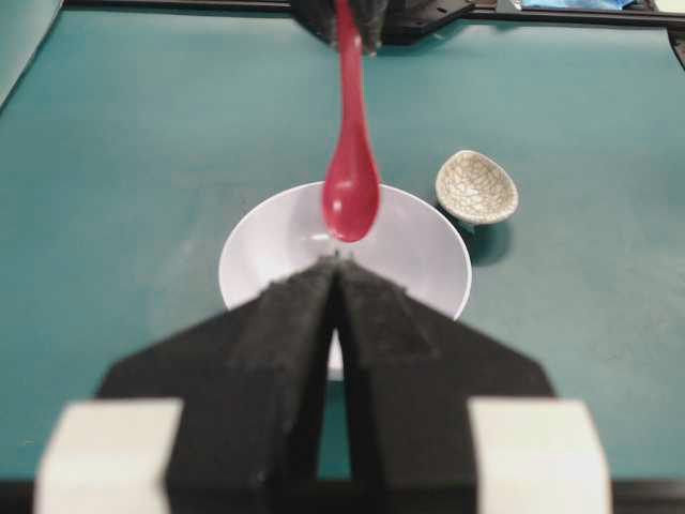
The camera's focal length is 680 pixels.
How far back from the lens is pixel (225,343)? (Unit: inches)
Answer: roughly 2.9 inches
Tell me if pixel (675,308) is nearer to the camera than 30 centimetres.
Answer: no
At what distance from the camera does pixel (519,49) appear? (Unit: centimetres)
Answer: roughly 66.4 centimetres
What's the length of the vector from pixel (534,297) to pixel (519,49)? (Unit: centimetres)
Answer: roughly 32.1 centimetres
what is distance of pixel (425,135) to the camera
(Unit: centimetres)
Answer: roughly 56.5 centimetres
